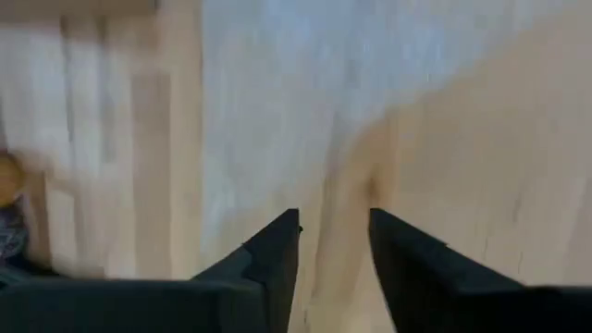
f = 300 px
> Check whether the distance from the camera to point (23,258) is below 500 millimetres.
Yep.
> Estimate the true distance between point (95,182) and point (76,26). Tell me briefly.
That's roughly 130 millimetres.
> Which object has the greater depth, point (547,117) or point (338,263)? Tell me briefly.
The farther one is point (338,263).
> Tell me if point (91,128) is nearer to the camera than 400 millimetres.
Yep.
